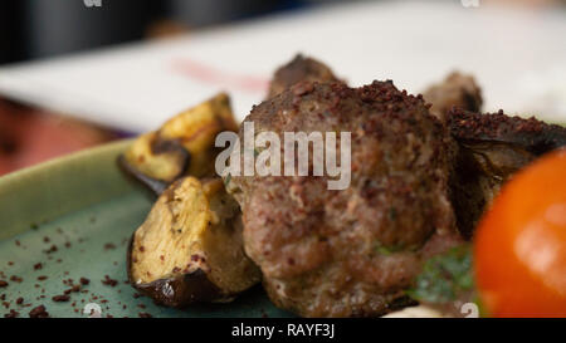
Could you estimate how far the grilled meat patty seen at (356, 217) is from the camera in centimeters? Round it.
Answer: 25
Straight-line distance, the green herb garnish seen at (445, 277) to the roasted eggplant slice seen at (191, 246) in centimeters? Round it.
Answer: 7
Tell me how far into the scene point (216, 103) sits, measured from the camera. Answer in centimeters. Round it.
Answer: 34
